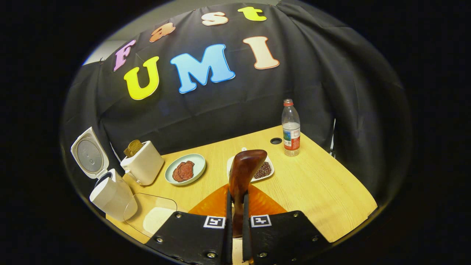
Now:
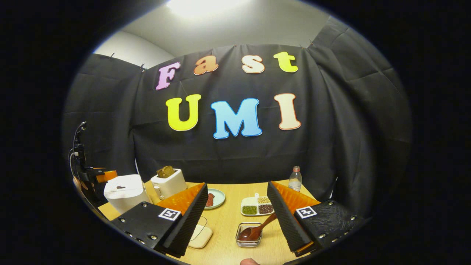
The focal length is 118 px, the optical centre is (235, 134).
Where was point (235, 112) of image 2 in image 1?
[199, 61]
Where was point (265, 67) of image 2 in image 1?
[228, 19]
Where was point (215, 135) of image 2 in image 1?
[181, 90]
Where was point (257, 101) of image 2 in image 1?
[223, 45]
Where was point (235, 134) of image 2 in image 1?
[204, 83]
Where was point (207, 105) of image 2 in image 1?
[166, 63]
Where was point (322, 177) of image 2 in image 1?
[318, 122]
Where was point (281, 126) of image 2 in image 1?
[256, 65]
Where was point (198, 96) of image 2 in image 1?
[156, 58]
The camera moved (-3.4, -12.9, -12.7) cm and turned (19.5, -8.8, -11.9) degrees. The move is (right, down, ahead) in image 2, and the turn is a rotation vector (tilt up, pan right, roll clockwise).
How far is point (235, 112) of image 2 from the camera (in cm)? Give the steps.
Same point in image 1: (199, 61)
Lens distortion: too large to triangulate
Depth: about 84.3 cm
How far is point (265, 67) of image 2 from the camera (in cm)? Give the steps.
Same point in image 1: (228, 19)
Lens distortion: too large to triangulate
Depth: about 81.7 cm
